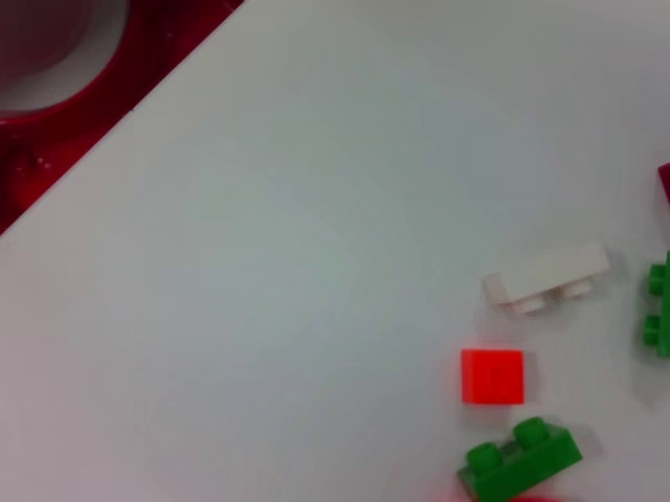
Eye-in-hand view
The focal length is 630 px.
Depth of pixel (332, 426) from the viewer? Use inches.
About 7.4 inches from the camera.

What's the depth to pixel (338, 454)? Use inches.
7.4 inches from the camera.

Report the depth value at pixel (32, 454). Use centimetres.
About 18.0 centimetres from the camera.

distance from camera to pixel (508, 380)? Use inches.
Close to 7.3 inches.

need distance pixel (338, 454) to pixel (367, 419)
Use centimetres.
roughly 1.3 centimetres

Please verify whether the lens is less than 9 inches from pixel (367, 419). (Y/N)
Y

